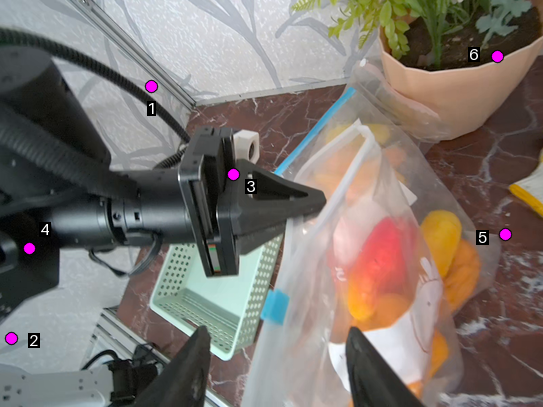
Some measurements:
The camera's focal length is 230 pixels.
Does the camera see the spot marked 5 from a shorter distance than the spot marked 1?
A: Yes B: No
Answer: A
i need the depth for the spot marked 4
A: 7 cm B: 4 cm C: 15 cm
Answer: C
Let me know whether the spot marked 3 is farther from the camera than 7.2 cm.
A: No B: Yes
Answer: B
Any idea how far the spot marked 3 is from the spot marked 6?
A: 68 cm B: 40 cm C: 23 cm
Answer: B
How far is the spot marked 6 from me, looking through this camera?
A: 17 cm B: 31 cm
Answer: B
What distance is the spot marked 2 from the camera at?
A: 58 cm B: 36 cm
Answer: A
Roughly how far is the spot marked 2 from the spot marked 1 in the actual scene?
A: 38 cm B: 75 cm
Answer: B
